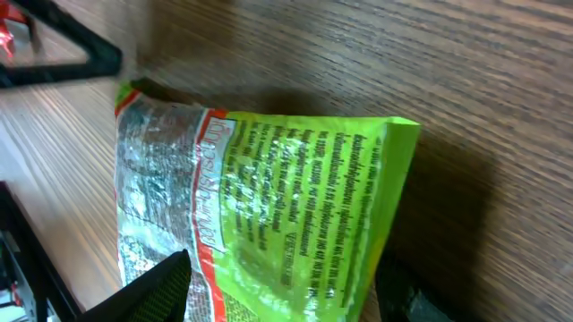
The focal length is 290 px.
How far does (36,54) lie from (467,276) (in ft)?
1.15

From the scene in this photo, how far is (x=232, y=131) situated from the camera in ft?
0.31

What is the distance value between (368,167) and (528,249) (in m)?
0.05

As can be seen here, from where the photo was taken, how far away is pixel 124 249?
0.15 metres

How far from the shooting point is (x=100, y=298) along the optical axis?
0.27 m

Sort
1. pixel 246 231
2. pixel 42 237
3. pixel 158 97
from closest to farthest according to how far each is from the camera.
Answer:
pixel 246 231 → pixel 158 97 → pixel 42 237

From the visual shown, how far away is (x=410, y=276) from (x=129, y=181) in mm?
121

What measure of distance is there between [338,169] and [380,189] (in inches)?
0.44

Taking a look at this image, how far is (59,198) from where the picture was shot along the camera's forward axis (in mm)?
291

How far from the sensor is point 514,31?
0.222 ft

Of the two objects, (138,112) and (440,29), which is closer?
(440,29)

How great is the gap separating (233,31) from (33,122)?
299mm

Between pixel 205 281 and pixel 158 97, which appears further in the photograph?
pixel 158 97

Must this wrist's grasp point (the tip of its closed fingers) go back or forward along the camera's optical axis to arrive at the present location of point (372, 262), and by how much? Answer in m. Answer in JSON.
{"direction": "back", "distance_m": 0.019}

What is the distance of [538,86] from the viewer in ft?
0.22

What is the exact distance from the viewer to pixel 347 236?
0.246ft

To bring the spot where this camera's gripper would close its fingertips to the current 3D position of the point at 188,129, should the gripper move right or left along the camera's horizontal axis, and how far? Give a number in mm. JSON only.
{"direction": "left", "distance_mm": 35}

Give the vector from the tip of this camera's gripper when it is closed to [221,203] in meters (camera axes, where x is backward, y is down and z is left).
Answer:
(0.000, -0.021, 0.020)

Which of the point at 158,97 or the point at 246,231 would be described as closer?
the point at 246,231

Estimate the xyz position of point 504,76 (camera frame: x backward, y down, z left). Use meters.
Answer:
(-0.070, -0.021, -0.054)

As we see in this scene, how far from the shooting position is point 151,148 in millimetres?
118

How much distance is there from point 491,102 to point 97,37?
16.9 centimetres

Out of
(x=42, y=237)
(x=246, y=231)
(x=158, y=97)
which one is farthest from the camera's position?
(x=42, y=237)

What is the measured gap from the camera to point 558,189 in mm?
68

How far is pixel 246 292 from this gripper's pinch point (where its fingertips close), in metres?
0.02

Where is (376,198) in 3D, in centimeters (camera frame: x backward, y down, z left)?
(-7.1, 0.9, -2.3)

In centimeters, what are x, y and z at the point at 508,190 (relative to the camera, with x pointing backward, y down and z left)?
(-7.3, 0.8, -5.8)
